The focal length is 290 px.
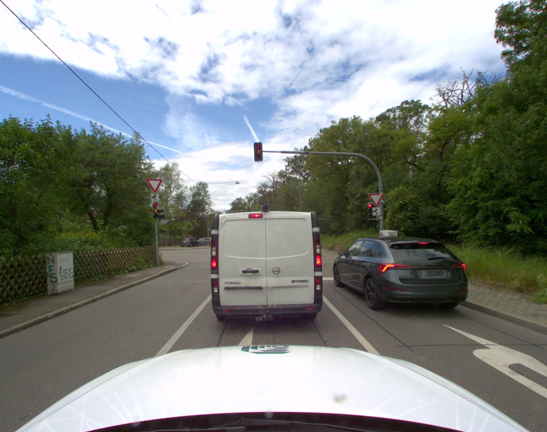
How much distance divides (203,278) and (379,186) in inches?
647

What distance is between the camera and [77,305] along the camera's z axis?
6503 mm

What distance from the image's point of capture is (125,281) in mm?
9623

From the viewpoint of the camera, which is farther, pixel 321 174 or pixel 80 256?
pixel 321 174

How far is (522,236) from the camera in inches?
458

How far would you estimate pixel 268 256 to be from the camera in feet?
15.4

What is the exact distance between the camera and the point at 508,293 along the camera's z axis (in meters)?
6.59

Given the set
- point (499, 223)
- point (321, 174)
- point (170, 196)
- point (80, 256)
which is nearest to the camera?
point (80, 256)

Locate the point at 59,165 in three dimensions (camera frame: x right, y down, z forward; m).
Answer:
(-6.23, -1.44, 8.33)

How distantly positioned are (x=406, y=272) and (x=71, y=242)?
35.2 ft

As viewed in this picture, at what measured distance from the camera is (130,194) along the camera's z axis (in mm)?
15227

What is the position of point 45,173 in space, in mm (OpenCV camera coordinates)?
(-6053, -1103, 7571)

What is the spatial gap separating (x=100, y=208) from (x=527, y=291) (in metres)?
16.1

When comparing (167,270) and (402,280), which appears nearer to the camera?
(402,280)

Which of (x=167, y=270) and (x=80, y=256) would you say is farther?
(x=167, y=270)

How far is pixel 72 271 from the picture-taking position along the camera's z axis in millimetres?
7996

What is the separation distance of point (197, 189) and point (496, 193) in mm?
60971

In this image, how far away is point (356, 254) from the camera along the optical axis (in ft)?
23.8

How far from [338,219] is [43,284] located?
1221 inches

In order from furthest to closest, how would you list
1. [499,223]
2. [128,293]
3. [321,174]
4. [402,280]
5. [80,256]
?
[321,174]
[499,223]
[80,256]
[128,293]
[402,280]

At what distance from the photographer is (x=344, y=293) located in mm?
7452

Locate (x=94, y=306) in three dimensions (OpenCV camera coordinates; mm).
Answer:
(-4294, 2119, 6684)

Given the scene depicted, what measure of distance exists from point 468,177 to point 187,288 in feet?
46.5
